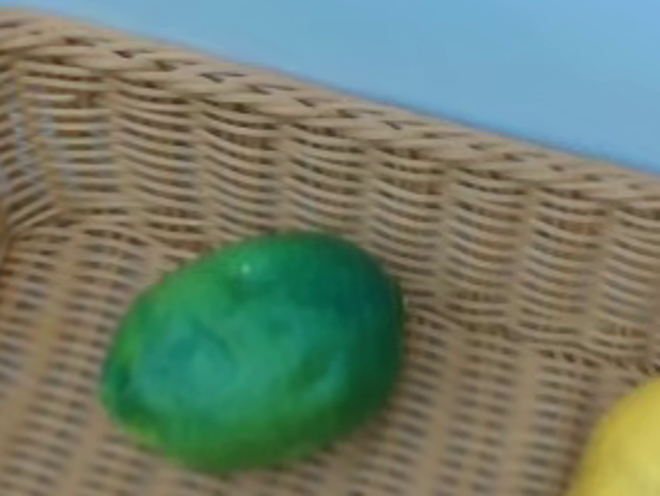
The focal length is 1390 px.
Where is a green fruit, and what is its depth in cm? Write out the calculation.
Pixel: (262, 351)
Opposite edges: (119, 424), (396, 285)
Apparent size = √((396 − 119)² + (424 − 285)²) = 310 px
Physical size ≈ 8.8 cm
Distance = focal length × physical size / apparent size = 1390 × 8.8 / 310 = 39.5 cm
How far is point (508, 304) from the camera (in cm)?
44.4
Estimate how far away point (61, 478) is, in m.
0.414
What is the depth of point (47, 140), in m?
0.421
